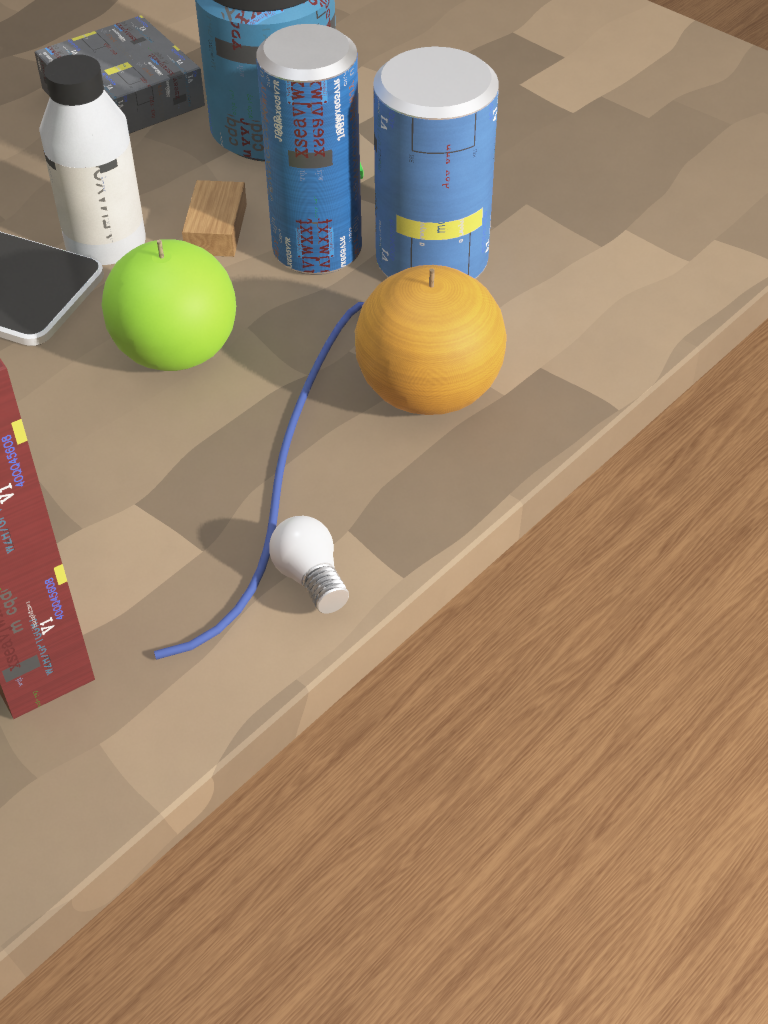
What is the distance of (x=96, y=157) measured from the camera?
2.549ft

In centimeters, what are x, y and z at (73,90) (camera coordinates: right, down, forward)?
(-16.6, -22.5, 75.4)

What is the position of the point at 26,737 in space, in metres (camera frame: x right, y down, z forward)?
(-0.156, 0.099, 0.617)

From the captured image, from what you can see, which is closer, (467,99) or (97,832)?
(97,832)

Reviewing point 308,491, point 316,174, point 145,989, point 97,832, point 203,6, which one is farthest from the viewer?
point 145,989

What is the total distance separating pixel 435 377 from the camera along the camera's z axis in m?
0.699

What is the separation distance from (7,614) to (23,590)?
13mm

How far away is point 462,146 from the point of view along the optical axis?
73.7cm

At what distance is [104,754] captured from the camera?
0.610 m

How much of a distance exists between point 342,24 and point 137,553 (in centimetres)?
49.8

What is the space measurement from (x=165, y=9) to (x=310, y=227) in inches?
13.01

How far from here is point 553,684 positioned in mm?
1466

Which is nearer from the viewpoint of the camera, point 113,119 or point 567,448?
point 567,448

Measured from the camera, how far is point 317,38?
0.743 meters

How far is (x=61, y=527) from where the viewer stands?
69.6cm

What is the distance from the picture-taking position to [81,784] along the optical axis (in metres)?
0.601

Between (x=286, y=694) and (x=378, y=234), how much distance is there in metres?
0.299
